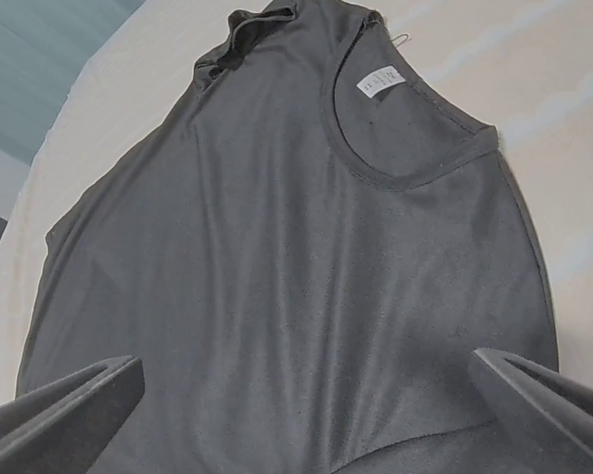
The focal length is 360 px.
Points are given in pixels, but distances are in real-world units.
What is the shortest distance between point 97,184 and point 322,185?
1.358ft

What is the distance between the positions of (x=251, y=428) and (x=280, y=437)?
0.86 inches

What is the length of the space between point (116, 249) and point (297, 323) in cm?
27.1

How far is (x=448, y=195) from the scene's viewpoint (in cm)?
18.7

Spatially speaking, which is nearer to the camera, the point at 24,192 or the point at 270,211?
the point at 270,211

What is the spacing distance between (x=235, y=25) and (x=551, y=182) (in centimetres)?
35.8

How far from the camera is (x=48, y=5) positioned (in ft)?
4.23

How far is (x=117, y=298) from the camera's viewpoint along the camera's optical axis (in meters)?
0.35

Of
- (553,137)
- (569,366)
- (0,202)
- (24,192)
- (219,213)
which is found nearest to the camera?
(569,366)

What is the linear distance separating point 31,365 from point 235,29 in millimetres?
518

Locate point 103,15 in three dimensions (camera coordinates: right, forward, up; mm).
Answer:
(-954, 1404, 1048)

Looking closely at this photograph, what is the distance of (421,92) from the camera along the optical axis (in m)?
0.22

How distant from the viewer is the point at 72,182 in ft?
2.06

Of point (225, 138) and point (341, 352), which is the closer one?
point (341, 352)

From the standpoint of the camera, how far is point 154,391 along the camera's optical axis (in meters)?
0.27

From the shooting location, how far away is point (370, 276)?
0.20 metres

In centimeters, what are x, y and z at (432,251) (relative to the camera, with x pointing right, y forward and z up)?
(7.1, 18.2, -0.9)

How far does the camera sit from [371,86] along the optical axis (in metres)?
0.24

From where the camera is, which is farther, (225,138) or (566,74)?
(225,138)

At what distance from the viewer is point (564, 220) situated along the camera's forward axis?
14.9 cm

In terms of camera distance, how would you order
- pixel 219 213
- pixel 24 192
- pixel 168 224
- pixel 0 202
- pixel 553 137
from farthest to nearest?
pixel 0 202 → pixel 24 192 → pixel 168 224 → pixel 219 213 → pixel 553 137

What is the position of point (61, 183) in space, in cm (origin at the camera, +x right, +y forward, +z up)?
(-50.1, 67.6, 10.1)

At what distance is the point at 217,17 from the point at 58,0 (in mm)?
1472
